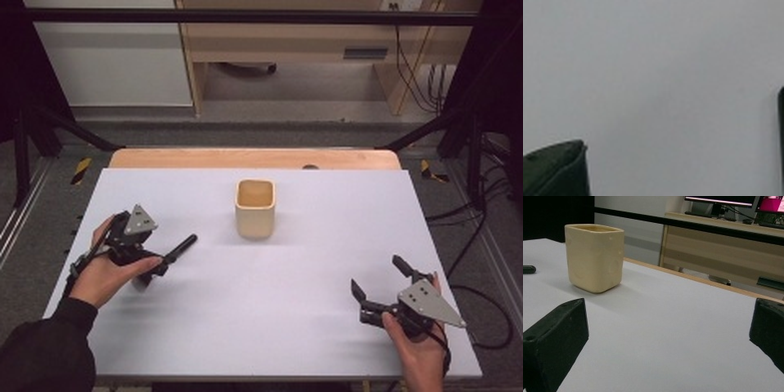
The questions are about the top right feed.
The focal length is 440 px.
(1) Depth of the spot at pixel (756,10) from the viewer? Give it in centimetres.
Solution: It's 23.0 cm away.
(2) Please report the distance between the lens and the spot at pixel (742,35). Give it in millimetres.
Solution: 225 mm from the camera.
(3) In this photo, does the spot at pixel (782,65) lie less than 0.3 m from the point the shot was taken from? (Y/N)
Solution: Y
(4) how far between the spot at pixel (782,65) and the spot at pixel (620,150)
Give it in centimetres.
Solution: Looks like 8.7 cm.
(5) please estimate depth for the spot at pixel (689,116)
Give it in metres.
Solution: I'd say 0.211 m.
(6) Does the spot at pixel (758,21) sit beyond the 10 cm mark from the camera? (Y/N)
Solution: Y
